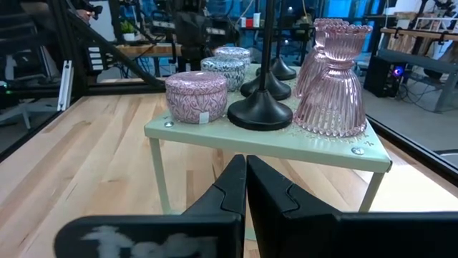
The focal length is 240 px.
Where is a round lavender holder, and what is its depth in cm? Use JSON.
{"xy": [196, 92], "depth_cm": 21.2}
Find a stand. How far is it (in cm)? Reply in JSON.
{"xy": [258, 114], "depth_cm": 22.3}
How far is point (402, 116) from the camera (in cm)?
258.4
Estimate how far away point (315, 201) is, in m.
0.066
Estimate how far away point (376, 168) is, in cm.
18.6
